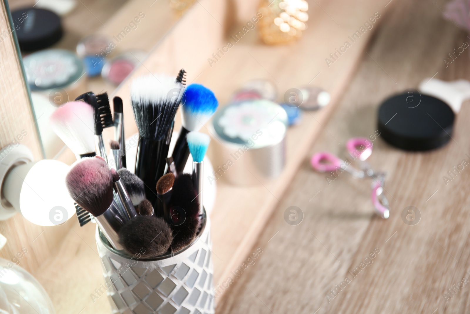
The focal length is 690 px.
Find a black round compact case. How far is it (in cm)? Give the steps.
Location: (415, 121)
Endpoints: (379, 117), (453, 126)
Span in the image = √((453 − 379)² + (126 − 117)²) = 75 px
Actual span ≈ 8.0 cm
Distance from the camera = focal length × actual span ÷ span in the image = 690 × 8.0 ÷ 75 = 73.6 cm
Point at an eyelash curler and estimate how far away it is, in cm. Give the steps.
Location: (363, 171)
Endpoints: (321, 151), (389, 206)
Span in the image = √((389 − 321)² + (206 − 151)²) = 87 px
Actual span ≈ 9.1 cm
Distance from the camera = focal length × actual span ÷ span in the image = 690 × 9.1 ÷ 87 = 72.2 cm
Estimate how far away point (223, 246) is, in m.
0.632
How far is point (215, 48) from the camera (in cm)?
81.9
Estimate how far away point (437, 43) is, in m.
0.903
